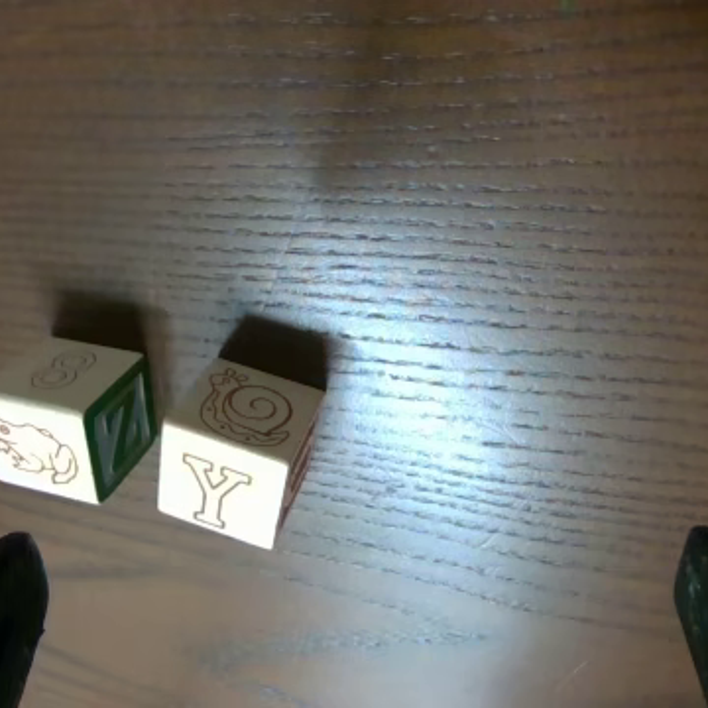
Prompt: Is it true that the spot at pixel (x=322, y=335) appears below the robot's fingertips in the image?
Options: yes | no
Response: no

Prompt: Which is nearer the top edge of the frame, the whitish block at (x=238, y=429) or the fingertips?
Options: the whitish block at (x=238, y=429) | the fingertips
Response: the whitish block at (x=238, y=429)

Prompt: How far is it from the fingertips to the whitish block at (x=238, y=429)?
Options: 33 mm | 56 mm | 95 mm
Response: 56 mm

